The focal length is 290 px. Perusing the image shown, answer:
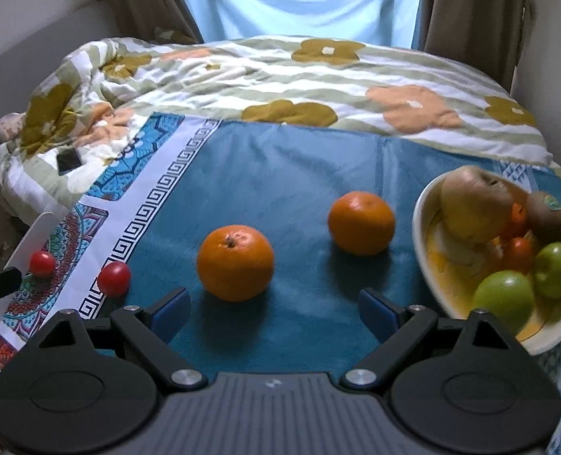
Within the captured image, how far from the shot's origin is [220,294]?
224 millimetres

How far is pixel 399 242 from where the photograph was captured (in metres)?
0.264

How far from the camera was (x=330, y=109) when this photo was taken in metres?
0.759

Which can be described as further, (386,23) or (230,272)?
(386,23)

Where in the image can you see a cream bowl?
(433,271)

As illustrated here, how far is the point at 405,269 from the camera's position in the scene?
24.6 centimetres

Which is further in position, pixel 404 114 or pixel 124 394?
pixel 404 114

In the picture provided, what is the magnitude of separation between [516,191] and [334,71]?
83.5 centimetres

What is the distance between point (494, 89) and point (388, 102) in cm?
59.3

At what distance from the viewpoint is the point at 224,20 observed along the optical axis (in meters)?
1.381

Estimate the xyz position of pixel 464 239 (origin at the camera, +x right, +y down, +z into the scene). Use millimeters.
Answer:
(172, 12, 238)

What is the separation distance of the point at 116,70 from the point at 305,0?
101.3cm

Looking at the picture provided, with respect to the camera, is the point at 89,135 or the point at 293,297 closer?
the point at 293,297

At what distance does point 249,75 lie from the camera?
3.152 ft

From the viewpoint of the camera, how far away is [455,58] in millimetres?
1105

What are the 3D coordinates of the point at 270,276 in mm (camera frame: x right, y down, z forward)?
(-8, 38, 228)

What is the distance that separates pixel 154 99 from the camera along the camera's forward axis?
0.925m

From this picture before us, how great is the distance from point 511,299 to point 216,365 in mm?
232
